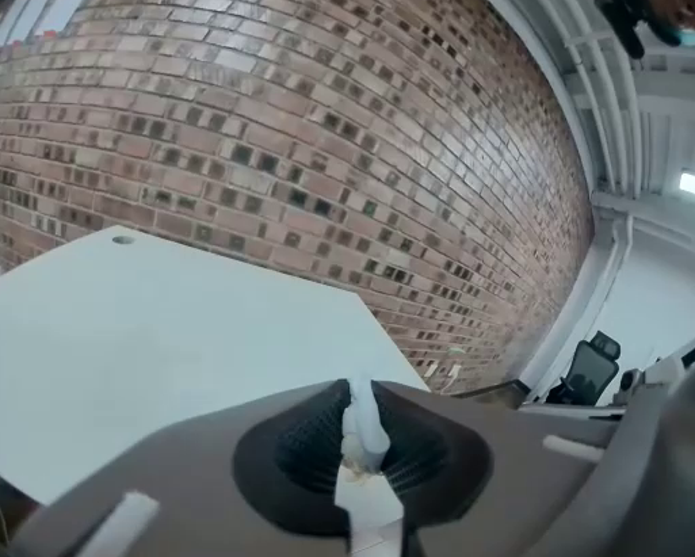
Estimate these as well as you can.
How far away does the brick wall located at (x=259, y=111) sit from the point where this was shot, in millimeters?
Depth: 428 millimeters.

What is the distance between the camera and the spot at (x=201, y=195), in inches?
Around 18 inches.

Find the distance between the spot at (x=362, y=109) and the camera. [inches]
20 inches from the camera.

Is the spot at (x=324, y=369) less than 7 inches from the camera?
no

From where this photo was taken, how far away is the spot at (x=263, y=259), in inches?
Approximately 23 inches.

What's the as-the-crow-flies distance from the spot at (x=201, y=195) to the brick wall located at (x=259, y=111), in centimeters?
27 centimeters or so.

